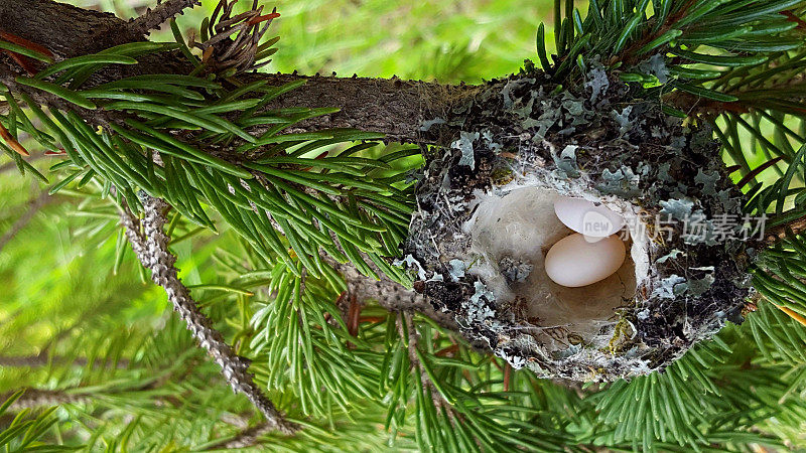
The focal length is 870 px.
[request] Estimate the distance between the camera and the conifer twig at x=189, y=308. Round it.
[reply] 13 centimeters
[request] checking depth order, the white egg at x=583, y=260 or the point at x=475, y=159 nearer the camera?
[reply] the point at x=475, y=159
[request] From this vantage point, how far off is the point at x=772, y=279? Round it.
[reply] 11 centimeters
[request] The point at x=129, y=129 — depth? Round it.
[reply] 10 centimeters
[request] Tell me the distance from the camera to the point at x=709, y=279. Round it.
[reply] 11 centimeters
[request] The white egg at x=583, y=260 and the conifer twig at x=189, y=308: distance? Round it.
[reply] 6 centimeters
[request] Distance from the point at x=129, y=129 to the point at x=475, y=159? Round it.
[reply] 4 centimeters
